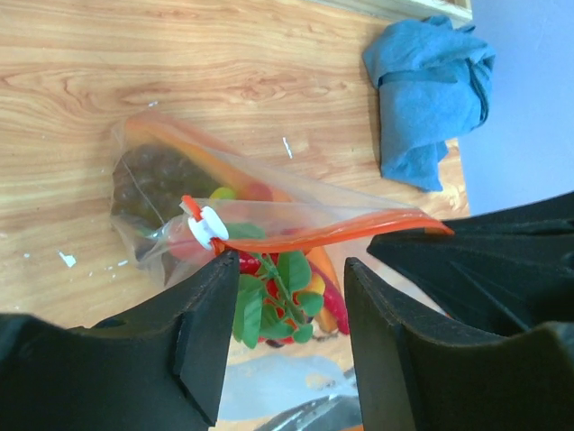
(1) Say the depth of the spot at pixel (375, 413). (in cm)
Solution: 9.0 cm
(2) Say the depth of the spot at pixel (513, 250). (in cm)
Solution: 13.4 cm
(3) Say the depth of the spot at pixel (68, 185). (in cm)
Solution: 29.5 cm
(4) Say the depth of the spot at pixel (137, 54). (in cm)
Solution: 33.2 cm
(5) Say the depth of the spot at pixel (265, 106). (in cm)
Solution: 40.7 cm
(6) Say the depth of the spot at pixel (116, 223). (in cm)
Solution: 29.8 cm
